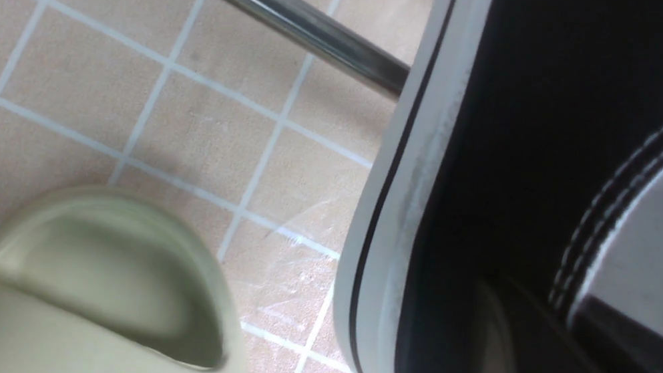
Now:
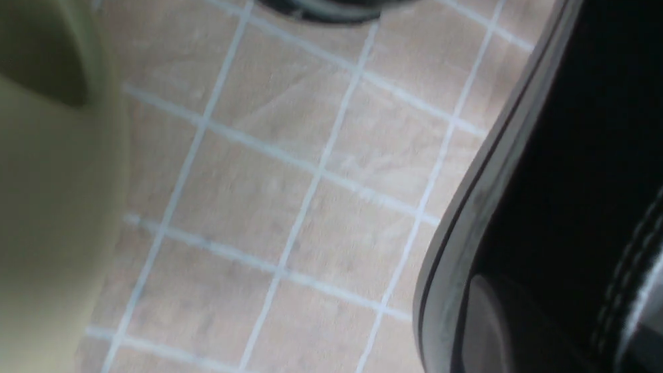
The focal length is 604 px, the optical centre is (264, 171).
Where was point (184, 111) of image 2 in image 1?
[289, 341]
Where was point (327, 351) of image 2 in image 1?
out of view
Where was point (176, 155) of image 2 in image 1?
out of view
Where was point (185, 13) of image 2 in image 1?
[294, 253]
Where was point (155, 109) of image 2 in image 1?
[264, 339]
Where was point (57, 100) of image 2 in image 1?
[198, 361]
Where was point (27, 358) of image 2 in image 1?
out of view
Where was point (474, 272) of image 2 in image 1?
on the gripper
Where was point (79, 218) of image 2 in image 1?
out of view
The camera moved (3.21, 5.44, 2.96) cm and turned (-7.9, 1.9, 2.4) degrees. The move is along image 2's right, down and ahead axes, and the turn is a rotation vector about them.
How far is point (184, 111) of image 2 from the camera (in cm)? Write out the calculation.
In image 1: (289, 341)
Lens distortion: small
Corrected for the turn = (289, 341) rotated by (7.9, -1.9, -2.4) degrees = (274, 253)
Shift in y = 253 − 111 = 142 px
Pixels from centre = 253 − 171 = 82 px
Depth = (focal length × move down − pixels from centre × move ahead) / shift = (604 × 5.44 − 82 × 2.96) / 142 = (3285.76 − 242.72) / 142 = 3043.04 / 142 = 21.4 cm
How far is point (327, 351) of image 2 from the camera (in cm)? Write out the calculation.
In image 1: out of view, so can't triangulate
Estimated depth ≈ 24.1 cm
